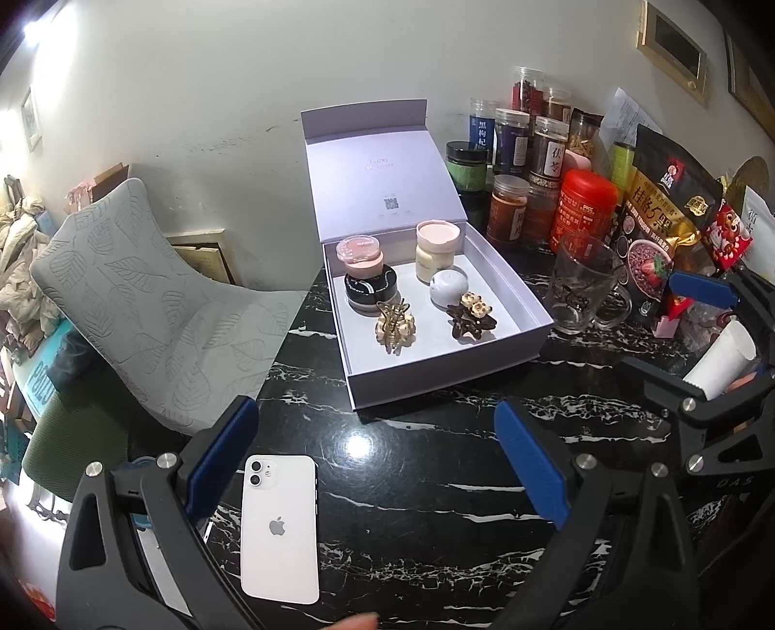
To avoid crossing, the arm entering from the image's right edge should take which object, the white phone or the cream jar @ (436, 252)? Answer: the cream jar
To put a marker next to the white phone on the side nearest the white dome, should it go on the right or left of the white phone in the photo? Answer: right
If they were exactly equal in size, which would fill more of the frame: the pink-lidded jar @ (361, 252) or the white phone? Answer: the white phone
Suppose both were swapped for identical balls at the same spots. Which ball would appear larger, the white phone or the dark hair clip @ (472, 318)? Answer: the white phone
